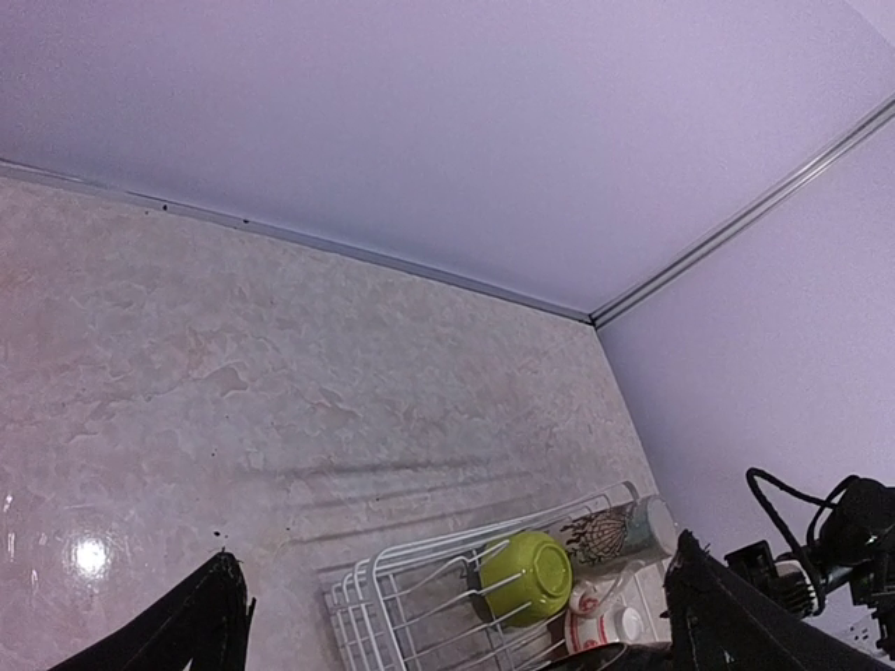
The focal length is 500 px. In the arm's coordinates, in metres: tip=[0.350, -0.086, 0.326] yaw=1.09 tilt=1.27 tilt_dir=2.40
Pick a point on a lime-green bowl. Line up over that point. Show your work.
Lime-green bowl: at (533, 558)
Where the gripper would land: (178, 634)
Error right in the picture ≈ 0.307 m
Error up in the picture ≈ 0.109 m
Picture right, in the arm's axes = (cos(yaw), sin(yaw)) = (cos(1.09), sin(1.09)) = (0.462, 0.887)
Picture up, in the arm's axes = (-sin(yaw), cos(yaw)) = (-0.887, 0.462)
Move = error right * picture right + error up * picture up = 0.307 * (0.462, 0.887) + 0.109 * (-0.887, 0.462) = (0.045, 0.323) m
Goal = tip + move = (0.350, -0.086) + (0.045, 0.323) = (0.395, 0.237) m
Distance to move = sqrt(0.045^2 + 0.323^2) = 0.326 m
Already lined up (within 0.02 m)? 0.326 >= 0.02, so no
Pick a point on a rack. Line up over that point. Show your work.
Rack: at (409, 611)
Where the gripper would land: (178, 634)
Error right in the picture ≈ 0.207 m
Error up in the picture ≈ 0.057 m
Picture right, in the arm's axes = (cos(yaw), sin(yaw)) = (cos(1.09), sin(1.09)) = (0.462, 0.887)
Picture up, in the arm's axes = (-sin(yaw), cos(yaw)) = (-0.887, 0.462)
Move = error right * picture right + error up * picture up = 0.207 * (0.462, 0.887) + 0.057 * (-0.887, 0.462) = (0.045, 0.210) m
Goal = tip + move = (0.350, -0.086) + (0.045, 0.210) = (0.395, 0.124) m
Distance to move = sqrt(0.045^2 + 0.210^2) = 0.215 m
Already lined up (within 0.02 m)? 0.215 >= 0.02, so no
